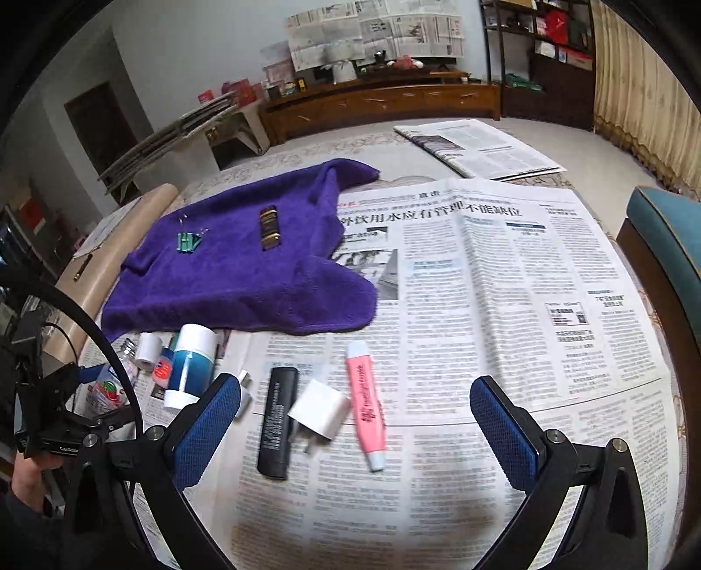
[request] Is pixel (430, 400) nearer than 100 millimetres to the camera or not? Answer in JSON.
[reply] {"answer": false}
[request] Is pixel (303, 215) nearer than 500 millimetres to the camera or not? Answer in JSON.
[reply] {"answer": true}
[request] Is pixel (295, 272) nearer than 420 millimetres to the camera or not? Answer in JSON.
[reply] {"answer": true}
